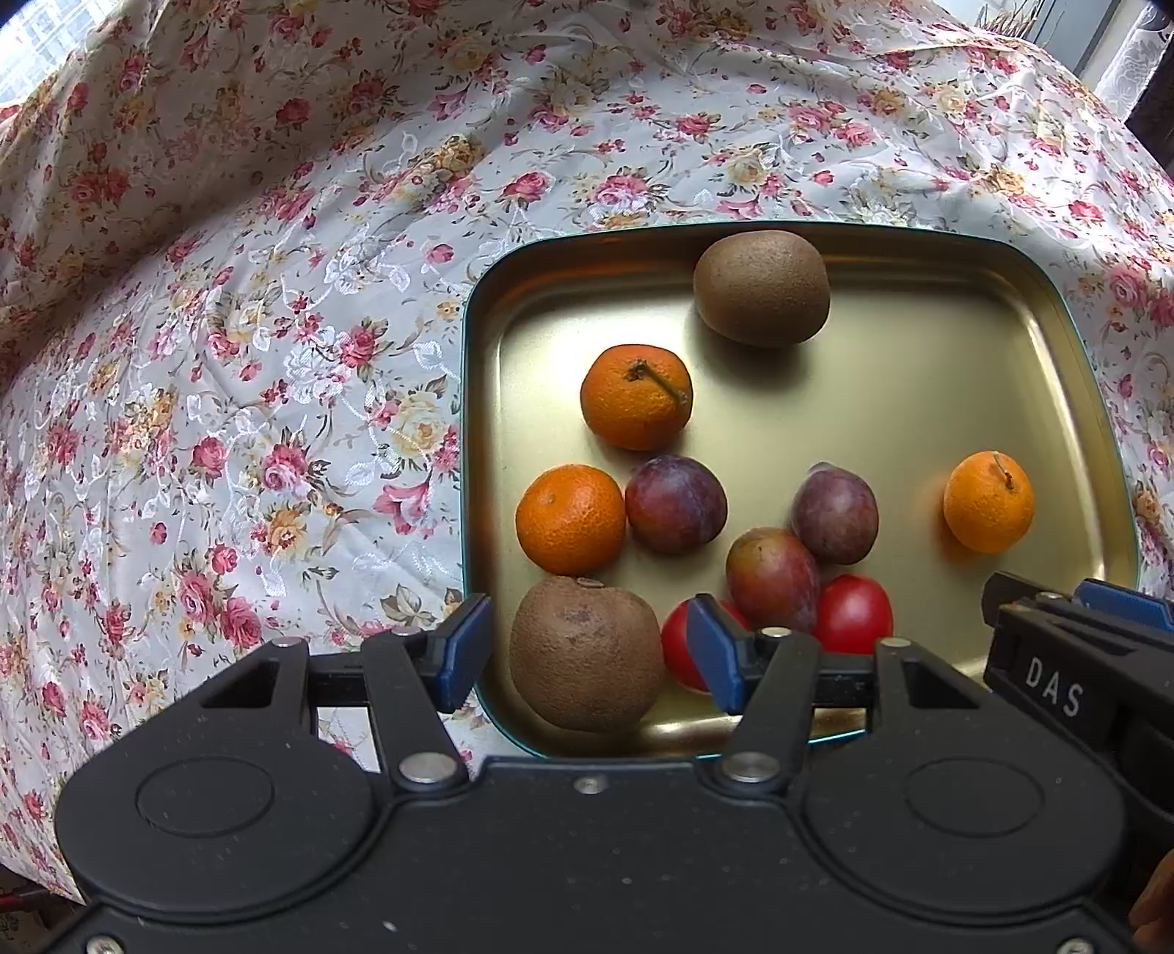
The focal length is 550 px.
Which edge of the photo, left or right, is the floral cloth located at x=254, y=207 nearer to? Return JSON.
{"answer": "left"}
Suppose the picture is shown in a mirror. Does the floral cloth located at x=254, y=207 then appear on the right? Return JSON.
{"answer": "yes"}
